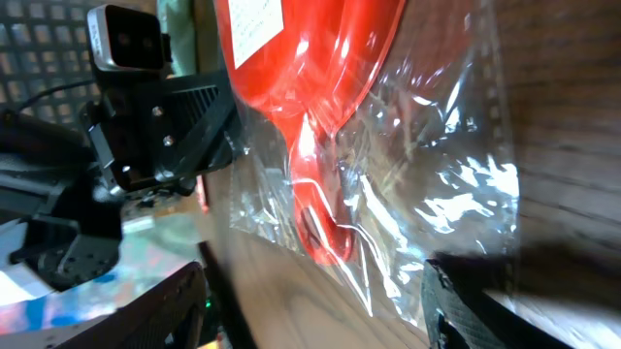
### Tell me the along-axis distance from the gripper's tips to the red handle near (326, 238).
4.2 cm

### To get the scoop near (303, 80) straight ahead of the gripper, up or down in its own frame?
Up

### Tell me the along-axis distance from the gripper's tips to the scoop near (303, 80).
5.2 cm

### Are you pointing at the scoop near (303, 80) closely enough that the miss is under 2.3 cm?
No

